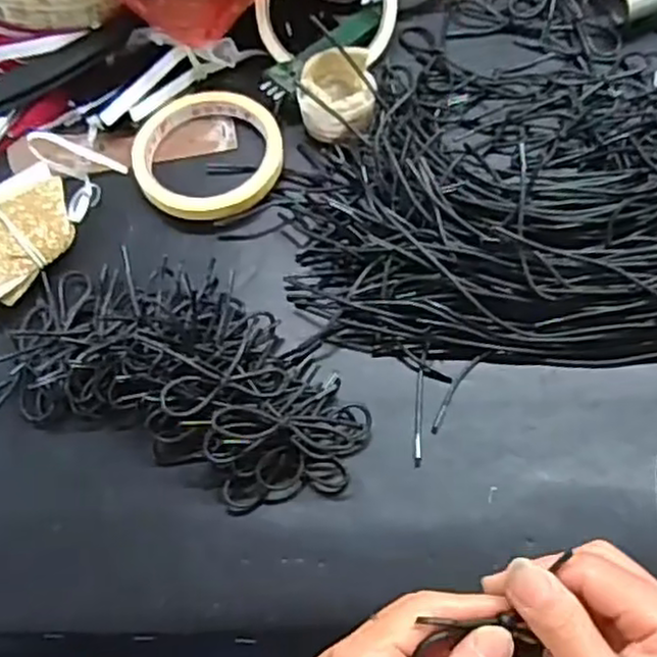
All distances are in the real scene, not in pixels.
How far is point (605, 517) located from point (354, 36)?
1.174ft

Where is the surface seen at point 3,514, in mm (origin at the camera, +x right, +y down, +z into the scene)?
(-180, 106, 398)

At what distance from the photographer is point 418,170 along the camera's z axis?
0.431 metres

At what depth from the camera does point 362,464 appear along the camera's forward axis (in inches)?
15.57

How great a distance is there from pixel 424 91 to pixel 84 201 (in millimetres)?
228

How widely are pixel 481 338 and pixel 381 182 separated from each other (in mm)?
111

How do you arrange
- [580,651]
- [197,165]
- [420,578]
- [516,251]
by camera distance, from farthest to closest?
1. [197,165]
2. [516,251]
3. [420,578]
4. [580,651]

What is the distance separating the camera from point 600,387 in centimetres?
41.2

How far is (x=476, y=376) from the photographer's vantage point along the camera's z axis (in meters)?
0.417

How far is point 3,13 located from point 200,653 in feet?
1.405

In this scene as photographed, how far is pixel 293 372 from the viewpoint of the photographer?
0.417 m

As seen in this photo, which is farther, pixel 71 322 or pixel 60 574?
pixel 71 322

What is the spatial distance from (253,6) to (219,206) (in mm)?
141

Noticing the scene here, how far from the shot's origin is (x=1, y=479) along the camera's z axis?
15.93 inches

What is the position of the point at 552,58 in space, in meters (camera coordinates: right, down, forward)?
(0.152, -0.177, 0.513)

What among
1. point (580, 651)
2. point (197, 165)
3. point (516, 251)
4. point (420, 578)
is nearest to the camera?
point (580, 651)

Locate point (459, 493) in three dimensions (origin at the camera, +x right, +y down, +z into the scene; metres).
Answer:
(0.072, 0.092, 0.384)

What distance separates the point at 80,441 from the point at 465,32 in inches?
14.90

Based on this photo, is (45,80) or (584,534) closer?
(584,534)

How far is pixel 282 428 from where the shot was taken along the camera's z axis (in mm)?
379

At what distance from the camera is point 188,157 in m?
0.501

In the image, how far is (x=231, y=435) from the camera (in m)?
0.378
